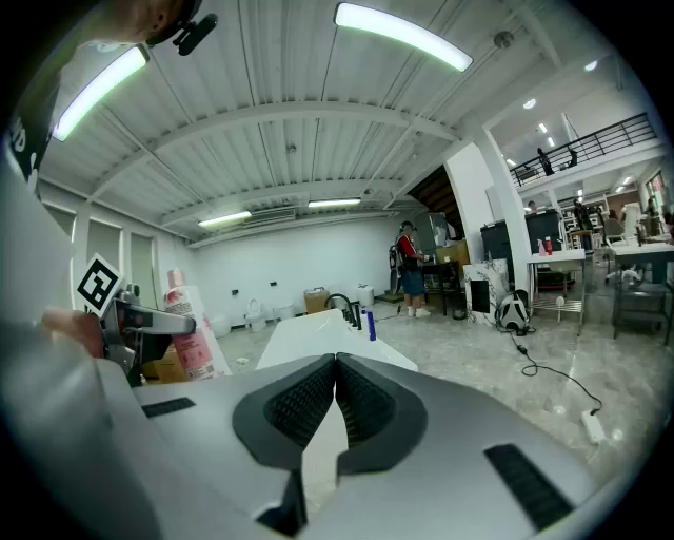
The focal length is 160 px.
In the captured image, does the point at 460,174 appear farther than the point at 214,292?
No

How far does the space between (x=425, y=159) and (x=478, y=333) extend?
119.34 inches

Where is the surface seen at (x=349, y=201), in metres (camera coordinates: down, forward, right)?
(-1.554, 3.355, 0.241)

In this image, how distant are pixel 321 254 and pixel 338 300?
4.395 ft

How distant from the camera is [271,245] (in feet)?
13.40

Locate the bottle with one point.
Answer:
[194, 339]

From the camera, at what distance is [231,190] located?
97.55 inches

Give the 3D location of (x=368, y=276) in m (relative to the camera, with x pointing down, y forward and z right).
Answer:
(0.141, 4.691, 0.889)

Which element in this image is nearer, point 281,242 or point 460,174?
point 460,174

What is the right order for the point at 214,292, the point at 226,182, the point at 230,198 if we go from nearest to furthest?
the point at 226,182, the point at 230,198, the point at 214,292

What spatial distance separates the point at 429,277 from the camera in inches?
115.09

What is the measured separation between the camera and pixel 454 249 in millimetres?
2428

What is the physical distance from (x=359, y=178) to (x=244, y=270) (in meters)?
3.63

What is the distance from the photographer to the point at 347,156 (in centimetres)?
233.2

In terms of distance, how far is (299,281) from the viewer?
423.3cm

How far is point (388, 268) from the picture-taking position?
4869 mm

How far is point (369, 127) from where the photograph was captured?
1.74 m

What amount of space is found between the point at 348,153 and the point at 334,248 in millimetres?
2579
